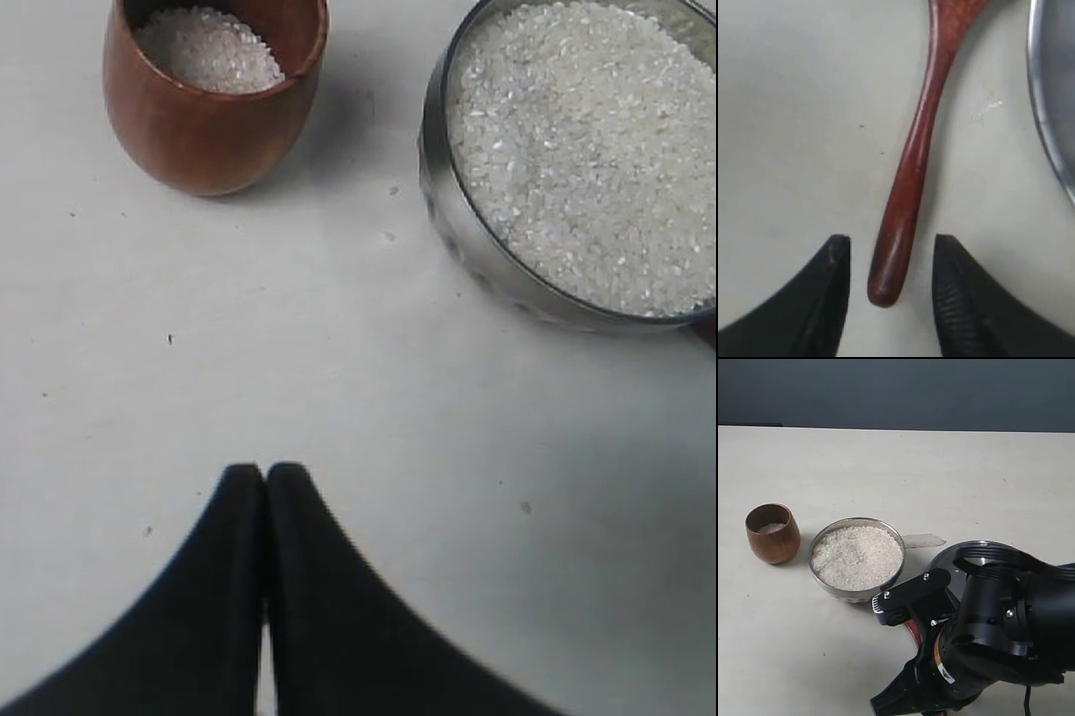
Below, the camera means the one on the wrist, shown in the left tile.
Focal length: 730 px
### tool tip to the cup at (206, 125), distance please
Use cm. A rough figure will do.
15 cm

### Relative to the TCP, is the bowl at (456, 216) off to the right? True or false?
true

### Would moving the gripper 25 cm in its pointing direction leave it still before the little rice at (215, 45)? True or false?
false

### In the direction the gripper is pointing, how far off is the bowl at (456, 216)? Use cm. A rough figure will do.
15 cm

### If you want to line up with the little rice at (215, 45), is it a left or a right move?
left

